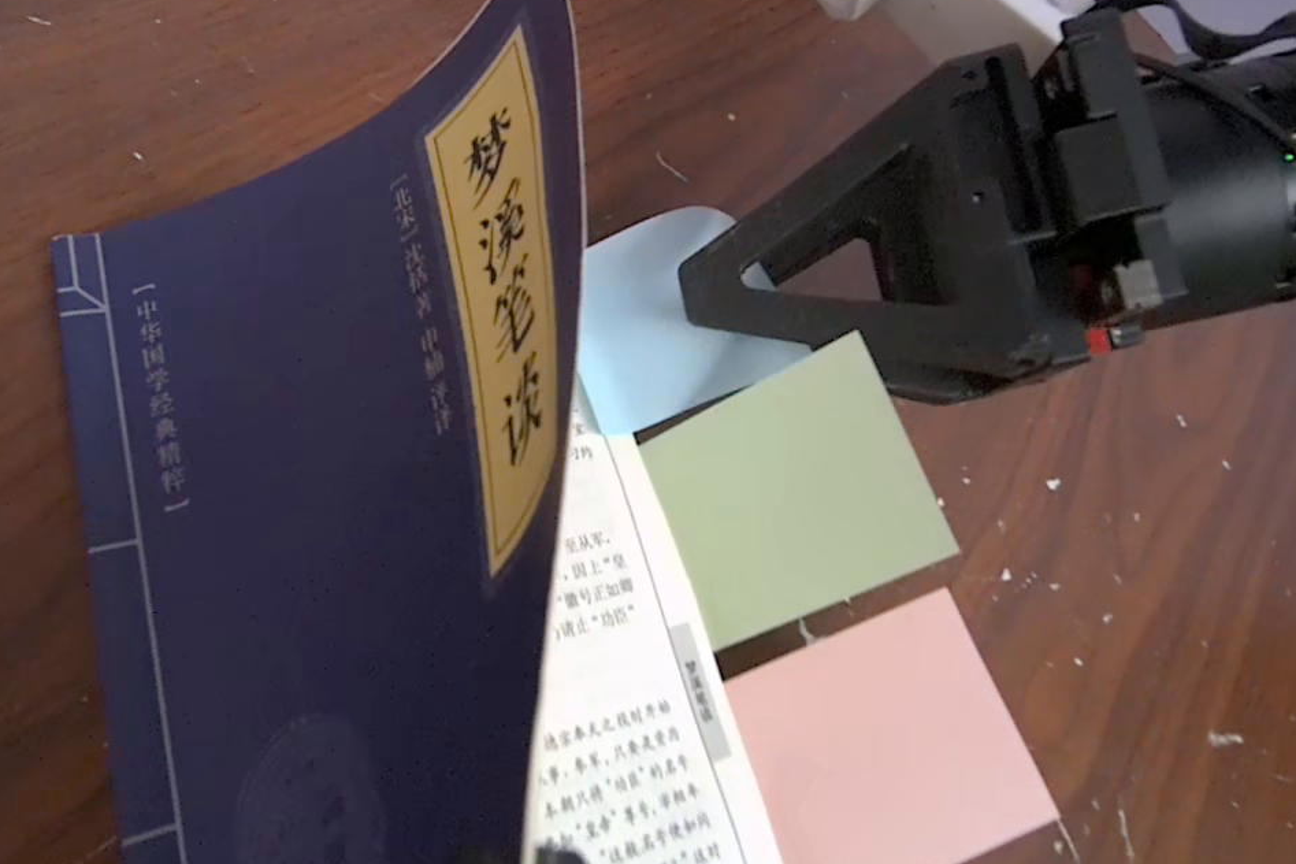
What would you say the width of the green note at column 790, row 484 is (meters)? The real-world width of the green note at column 790, row 484 is close to 0.058 metres.
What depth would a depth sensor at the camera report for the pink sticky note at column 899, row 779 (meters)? In this image, the depth of the pink sticky note at column 899, row 779 is roughly 0.210 metres.
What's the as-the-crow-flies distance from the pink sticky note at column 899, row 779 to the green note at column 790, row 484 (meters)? The distance of the pink sticky note at column 899, row 779 from the green note at column 790, row 484 is about 0.066 metres.
